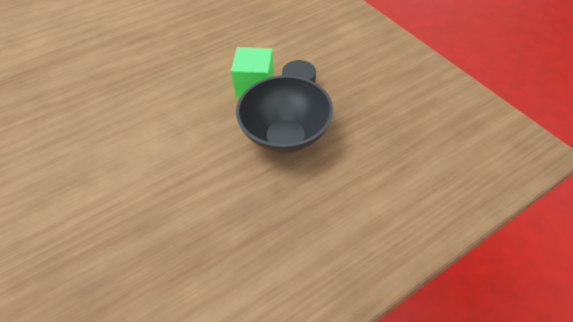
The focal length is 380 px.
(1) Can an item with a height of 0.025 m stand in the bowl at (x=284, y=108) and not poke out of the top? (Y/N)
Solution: Y
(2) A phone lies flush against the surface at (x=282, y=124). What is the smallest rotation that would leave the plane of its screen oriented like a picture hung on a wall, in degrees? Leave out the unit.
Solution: 88
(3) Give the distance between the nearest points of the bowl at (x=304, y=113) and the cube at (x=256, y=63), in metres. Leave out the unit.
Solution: 0.011
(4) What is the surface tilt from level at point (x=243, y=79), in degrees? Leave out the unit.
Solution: 90
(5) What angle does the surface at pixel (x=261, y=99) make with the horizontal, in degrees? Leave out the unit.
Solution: 60
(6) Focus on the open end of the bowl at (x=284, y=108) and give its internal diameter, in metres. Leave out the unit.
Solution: 0.095
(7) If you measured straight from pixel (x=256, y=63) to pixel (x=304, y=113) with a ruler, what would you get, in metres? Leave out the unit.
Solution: 0.082
